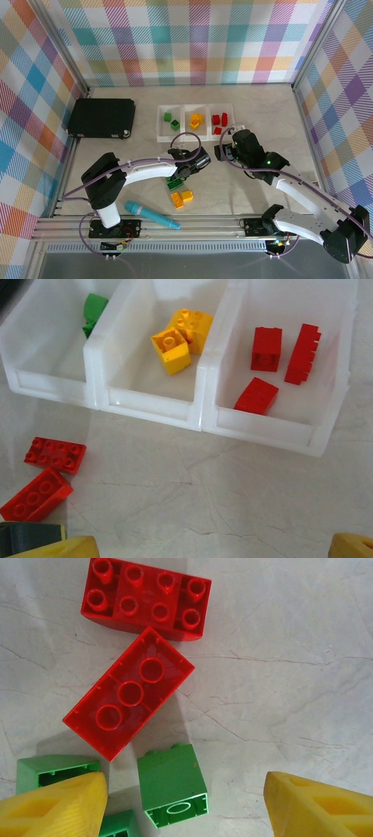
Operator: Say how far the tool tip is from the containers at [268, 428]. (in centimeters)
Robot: I estimate 18.5 cm.
